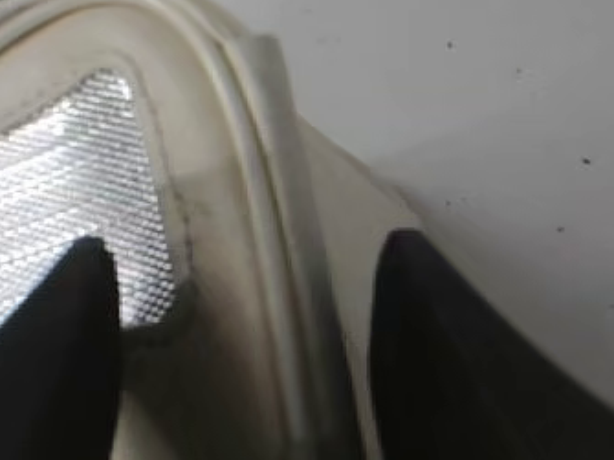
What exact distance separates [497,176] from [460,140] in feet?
0.049

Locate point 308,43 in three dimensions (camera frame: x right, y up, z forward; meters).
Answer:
(0.001, 0.059, 0.279)

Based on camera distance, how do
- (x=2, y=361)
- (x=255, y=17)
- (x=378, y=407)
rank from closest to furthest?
(x=2, y=361) < (x=378, y=407) < (x=255, y=17)

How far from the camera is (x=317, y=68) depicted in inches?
10.85

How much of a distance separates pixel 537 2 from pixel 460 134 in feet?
0.143

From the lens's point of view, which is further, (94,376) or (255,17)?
(255,17)

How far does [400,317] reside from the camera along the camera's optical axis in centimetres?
10.4

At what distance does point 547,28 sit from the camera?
252 millimetres

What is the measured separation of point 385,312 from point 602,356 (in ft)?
0.458

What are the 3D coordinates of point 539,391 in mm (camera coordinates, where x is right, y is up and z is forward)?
(21, -14, 84)

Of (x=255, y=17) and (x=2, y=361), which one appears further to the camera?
(x=255, y=17)

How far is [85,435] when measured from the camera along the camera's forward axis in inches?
3.97

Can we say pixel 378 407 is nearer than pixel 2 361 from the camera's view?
No

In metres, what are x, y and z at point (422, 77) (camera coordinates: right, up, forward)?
(0.034, 0.045, 0.263)

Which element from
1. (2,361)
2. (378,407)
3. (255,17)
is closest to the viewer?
(2,361)

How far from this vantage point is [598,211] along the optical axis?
0.240 meters

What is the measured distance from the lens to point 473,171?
0.253 metres

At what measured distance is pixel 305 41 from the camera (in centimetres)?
27.9

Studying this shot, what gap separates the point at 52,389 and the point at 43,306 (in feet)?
0.044

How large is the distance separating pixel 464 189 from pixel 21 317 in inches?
6.89

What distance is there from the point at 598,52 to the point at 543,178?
38mm

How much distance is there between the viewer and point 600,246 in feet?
0.781

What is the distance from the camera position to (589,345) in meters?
0.235
